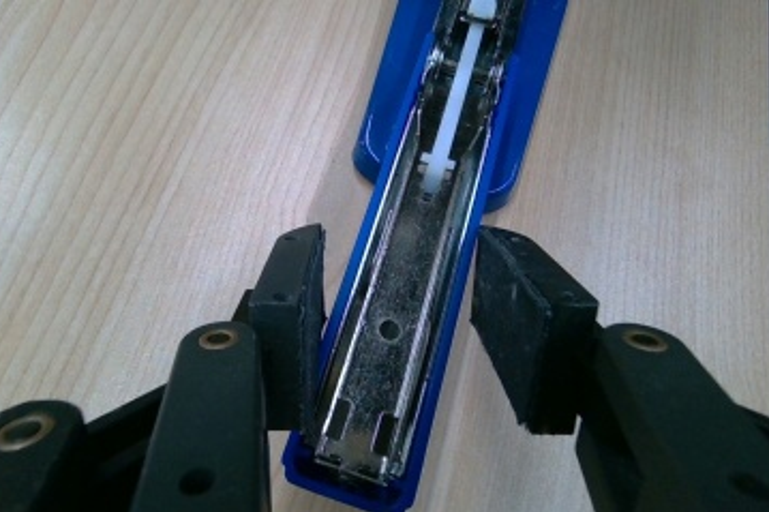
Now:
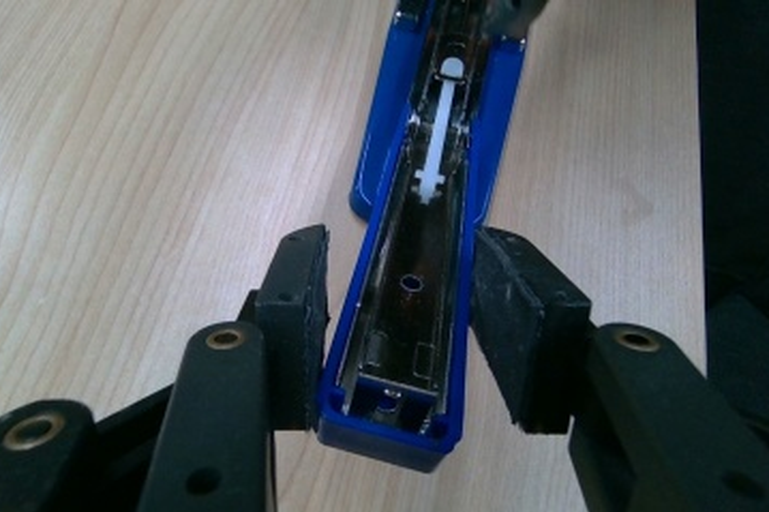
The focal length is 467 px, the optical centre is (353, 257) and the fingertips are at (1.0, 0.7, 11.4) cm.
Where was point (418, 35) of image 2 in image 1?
out of view
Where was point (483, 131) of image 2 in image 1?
[510, 97]
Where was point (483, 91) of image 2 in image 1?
[518, 38]
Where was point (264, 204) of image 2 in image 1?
[254, 158]
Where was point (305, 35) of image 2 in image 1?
out of view
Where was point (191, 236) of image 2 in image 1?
[166, 192]
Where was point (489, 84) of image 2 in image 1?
[524, 32]
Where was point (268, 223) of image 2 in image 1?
[257, 181]
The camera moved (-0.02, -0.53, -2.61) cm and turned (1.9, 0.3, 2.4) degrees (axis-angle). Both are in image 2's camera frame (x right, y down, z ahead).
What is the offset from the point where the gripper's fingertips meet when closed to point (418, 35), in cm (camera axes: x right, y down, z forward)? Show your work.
In image 1: out of view, so can't triangulate
Depth ~ 18.6 cm
Right of the camera = (x - centre x) * depth / focal length = (418 - 353) * 18.6 / 467 = 2.6 cm
Down from the camera = (y - centre y) * depth / focal length = (35 - 257) * 18.6 / 467 = -8.8 cm
From the fingertips = (right, down, depth) - fingertips = (2.6, -8.8, 18.6) - (1.0, 0.7, 11.4) = (1.6, -9.5, 7.2) cm
Is that point where the fingertips would close? no
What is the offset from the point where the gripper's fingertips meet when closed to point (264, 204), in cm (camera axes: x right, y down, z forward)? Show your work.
In image 1: (254, 158)
Lens distortion: small
With the camera's turn undone = (254, 158) rotated by (-1.9, -0.3, -2.4) degrees = (248, 178)
Shift in y = 178 - 204 = -26 px
Pixels from centre = 178 - 257 = -79 px
Depth = (focal length * move down - pixels from centre * move ahead) / shift = (467 * (-0.53) - (-79) * (-2.61)) / (-26) = (-247.51 - 206.19) / (-26) = -453.7 / (-26) = 17.4 cm
Right of the camera = (x - centre x) * depth / focal length = (264 - 353) * 17.4 / 467 = -3.3 cm
Down from the camera = (y - centre y) * depth / focal length = (204 - 257) * 17.4 / 467 = -2.0 cm
From the fingertips = (right, down, depth) - fingertips = (-3.3, -2.0, 17.4) - (1.0, 0.7, 11.4) = (-4.3, -2.7, 6.0) cm
Is that point where the fingertips would close? no
